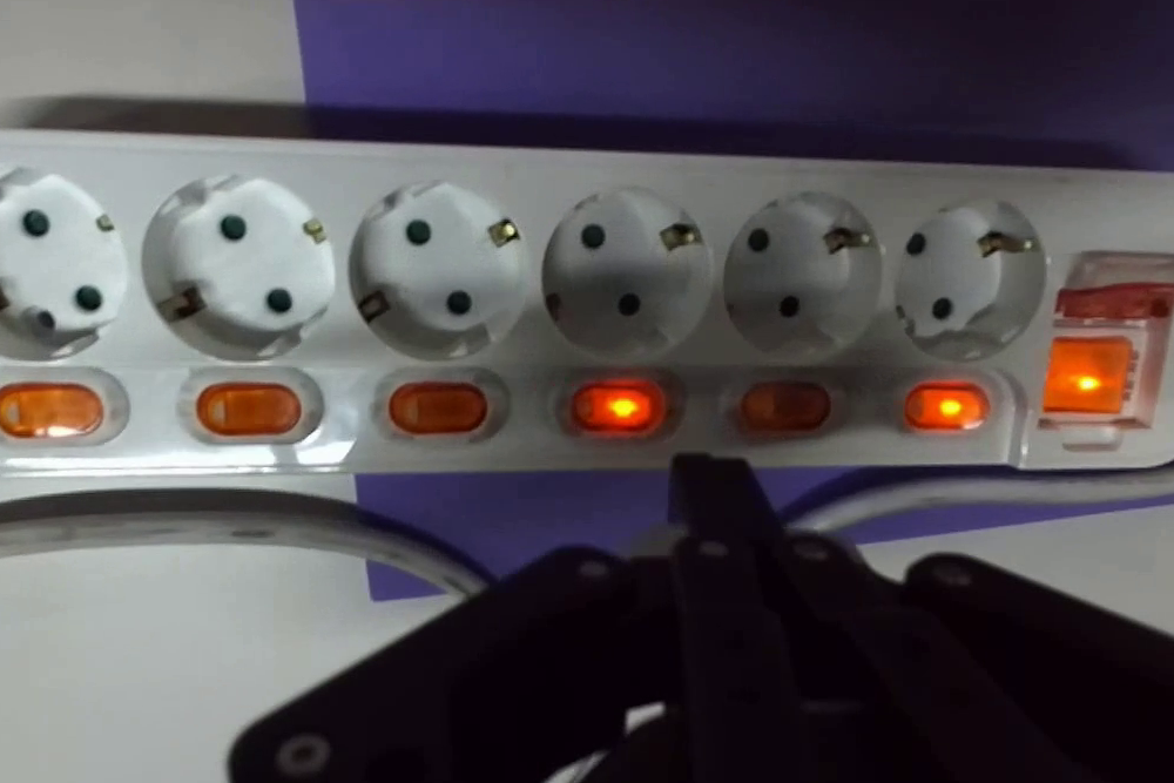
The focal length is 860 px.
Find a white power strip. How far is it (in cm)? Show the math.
Location: (114, 271)
Edges: (559, 152), (559, 467)
Size in pixels = 467 − 152 = 315 px
Actual size ≈ 7.2 cm
Depth = focal length × actual size ÷ size in pixels = 860 × 7.2 ÷ 315 = 19.7 cm
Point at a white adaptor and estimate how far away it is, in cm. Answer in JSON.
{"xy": [25, 260], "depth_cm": 19.3}
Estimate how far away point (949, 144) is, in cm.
24.0
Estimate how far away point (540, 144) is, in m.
0.224
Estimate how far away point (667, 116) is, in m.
0.227
